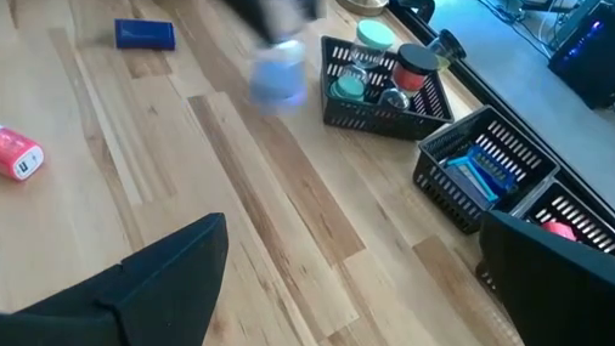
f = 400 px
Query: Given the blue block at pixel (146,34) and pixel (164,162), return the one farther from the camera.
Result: the blue block at pixel (146,34)
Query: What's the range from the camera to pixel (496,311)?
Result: 37 centimetres
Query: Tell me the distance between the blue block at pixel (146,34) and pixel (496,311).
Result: 47 centimetres
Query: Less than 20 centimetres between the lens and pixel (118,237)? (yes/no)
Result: no
